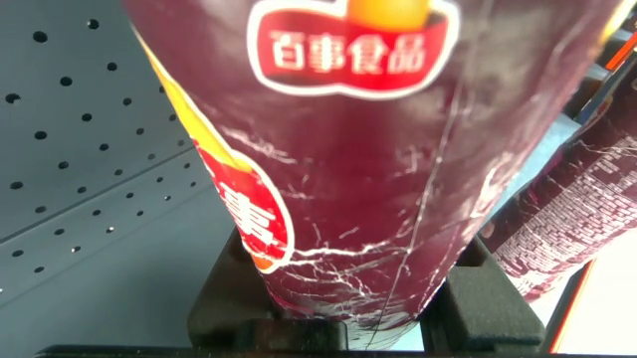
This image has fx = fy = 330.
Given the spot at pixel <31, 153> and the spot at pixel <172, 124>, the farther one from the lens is the spot at pixel <172, 124>.
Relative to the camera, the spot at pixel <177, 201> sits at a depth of 11.4 in.
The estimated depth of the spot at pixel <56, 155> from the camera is 7.7 in.
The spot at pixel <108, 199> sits 9.4 in from the camera.
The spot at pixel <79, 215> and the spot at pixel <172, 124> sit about 3.6 in from each other.
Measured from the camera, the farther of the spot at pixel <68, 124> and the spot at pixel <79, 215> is the spot at pixel <79, 215>.
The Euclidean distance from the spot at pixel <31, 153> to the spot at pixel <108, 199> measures 2.5 in.
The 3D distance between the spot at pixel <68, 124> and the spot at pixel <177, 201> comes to 4.5 in.
